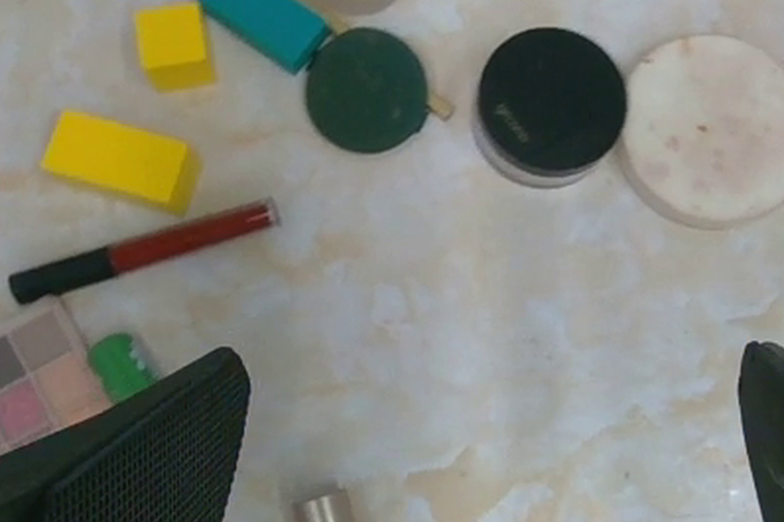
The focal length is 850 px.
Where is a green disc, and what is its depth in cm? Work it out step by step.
Location: (365, 85)
Opposite edges: (366, 28), (366, 152)
Size in pixels = 152 - 28 = 124 px
Actual size ~ 5.2 cm
Depth = focal length * actual size / size in pixels = 850 * 5.2 / 124 = 35.6 cm
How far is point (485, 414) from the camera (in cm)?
34.5
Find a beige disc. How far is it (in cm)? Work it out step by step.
Location: (714, 146)
Opposite edges: (716, 36), (716, 227)
Size in pixels = 227 - 36 = 191 px
Actual size ~ 8.6 cm
Depth = focal length * actual size / size in pixels = 850 * 8.6 / 191 = 38.3 cm
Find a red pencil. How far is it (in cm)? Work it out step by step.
Location: (99, 264)
Opposite edges: (13, 291), (277, 212)
Size in pixels = sqrt((277 - 13)**2 + (291 - 212)**2) = 276 px
Actual size ~ 10.2 cm
Depth = focal length * actual size / size in pixels = 850 * 10.2 / 276 = 31.4 cm
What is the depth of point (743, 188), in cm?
36.4
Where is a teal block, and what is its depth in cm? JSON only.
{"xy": [255, 8], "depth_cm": 35.3}
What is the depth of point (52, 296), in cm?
32.9
